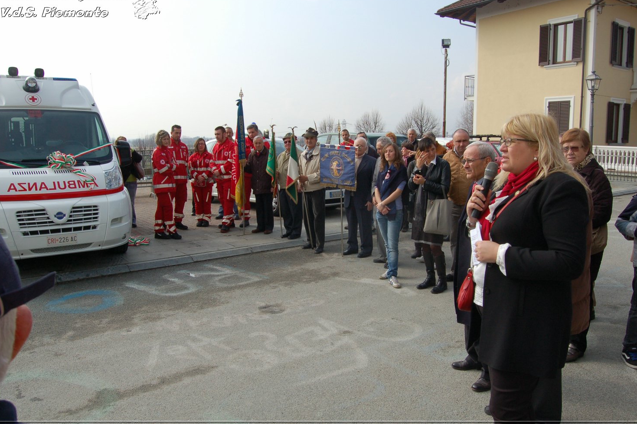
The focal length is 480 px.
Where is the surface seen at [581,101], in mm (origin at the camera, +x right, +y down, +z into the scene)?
(12897, -5402, 23666)

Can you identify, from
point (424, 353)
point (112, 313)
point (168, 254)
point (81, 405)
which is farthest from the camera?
point (168, 254)

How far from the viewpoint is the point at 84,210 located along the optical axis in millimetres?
6835

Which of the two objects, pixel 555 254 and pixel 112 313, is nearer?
pixel 555 254

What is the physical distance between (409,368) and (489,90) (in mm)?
26886

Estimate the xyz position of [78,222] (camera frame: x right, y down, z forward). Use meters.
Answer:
(-3.35, 0.15, 6.79)

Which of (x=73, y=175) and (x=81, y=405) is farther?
(x=73, y=175)

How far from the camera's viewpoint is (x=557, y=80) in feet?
81.4

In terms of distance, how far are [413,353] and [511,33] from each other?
26.6m

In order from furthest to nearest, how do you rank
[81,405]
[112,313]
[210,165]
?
1. [210,165]
2. [112,313]
3. [81,405]

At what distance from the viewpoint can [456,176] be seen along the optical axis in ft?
20.7

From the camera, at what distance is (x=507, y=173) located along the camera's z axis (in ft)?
9.42

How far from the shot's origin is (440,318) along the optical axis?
537 centimetres

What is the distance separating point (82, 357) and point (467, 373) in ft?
11.3

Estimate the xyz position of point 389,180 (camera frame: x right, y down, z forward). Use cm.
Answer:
(104, -47, 712)

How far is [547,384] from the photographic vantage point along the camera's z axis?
2.87m

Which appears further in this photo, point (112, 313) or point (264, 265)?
point (264, 265)

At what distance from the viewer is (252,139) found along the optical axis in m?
11.1

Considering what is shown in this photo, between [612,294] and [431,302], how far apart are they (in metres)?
2.42

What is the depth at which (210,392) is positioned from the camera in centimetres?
377

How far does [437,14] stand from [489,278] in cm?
3023

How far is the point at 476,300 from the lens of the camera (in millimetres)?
2942

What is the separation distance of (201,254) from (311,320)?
11.8ft
